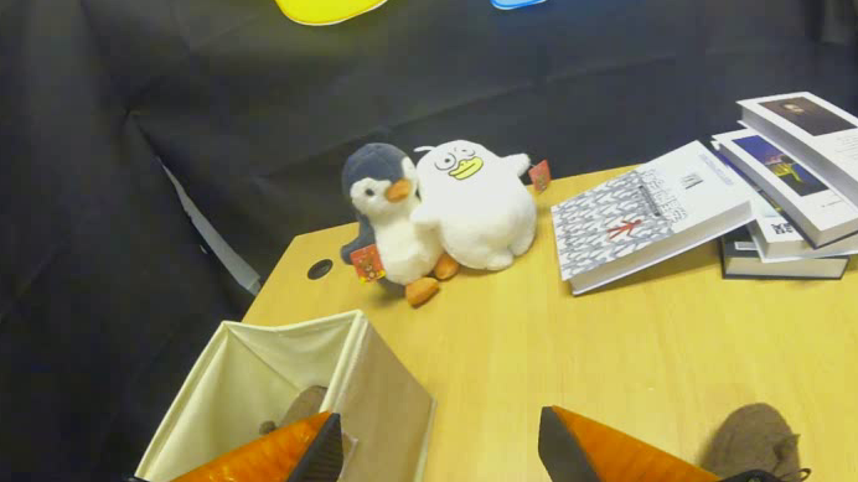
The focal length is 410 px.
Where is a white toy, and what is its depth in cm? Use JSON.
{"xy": [480, 208], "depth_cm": 50.5}
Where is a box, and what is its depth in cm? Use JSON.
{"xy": [259, 363], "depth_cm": 40.7}
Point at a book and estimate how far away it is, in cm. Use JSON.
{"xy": [678, 202], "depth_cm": 41.0}
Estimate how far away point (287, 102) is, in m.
0.754
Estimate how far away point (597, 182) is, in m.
0.637
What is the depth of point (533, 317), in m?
0.465
